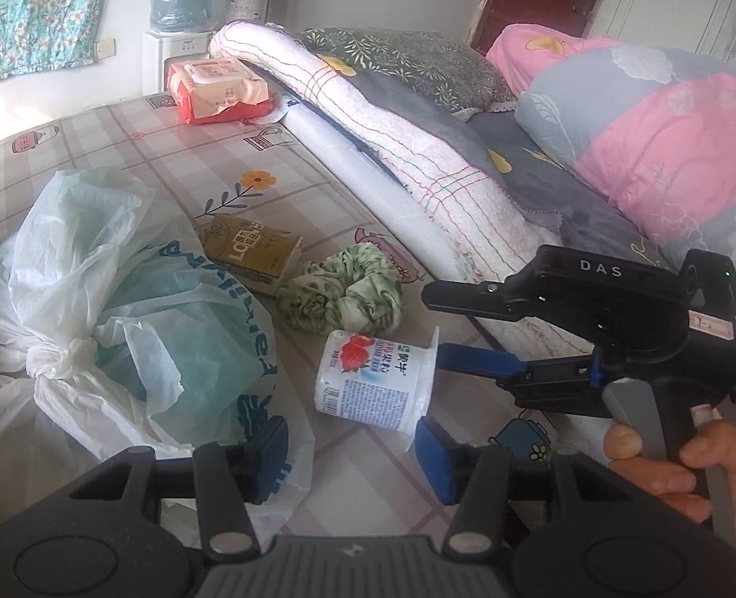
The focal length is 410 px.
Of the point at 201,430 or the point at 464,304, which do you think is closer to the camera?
the point at 201,430

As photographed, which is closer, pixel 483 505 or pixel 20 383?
pixel 483 505

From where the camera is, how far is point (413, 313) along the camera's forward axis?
31.4cm

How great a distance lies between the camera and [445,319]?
1.059ft

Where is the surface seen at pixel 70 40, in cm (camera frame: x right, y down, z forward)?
(-117.4, -108.7, 104.7)

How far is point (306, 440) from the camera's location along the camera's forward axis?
0.718 ft

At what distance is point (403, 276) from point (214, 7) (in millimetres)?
1691

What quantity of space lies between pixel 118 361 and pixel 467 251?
0.280 metres

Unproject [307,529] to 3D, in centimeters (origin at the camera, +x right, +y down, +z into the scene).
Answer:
(-3.2, 12.4, 19.2)

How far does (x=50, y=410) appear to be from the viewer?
4.50 inches

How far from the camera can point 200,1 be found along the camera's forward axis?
1184 millimetres

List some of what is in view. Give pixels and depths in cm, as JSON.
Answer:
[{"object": "tan carton", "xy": [253, 251], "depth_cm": 28.0}, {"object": "green scrunchie", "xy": [343, 291], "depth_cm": 29.0}, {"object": "knotted white plastic bag", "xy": [104, 340], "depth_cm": 14.5}, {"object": "bed sheet", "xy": [142, 145], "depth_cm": 40.1}, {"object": "white yogurt cup", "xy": [375, 386], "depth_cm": 21.0}, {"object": "folded white blanket", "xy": [402, 145], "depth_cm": 40.6}]

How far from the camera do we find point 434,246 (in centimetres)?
36.6

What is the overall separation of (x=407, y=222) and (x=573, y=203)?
24.2 centimetres

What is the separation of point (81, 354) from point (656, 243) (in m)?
0.633

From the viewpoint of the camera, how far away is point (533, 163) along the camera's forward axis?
0.518 meters

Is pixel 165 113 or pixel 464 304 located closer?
pixel 464 304

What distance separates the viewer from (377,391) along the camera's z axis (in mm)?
210
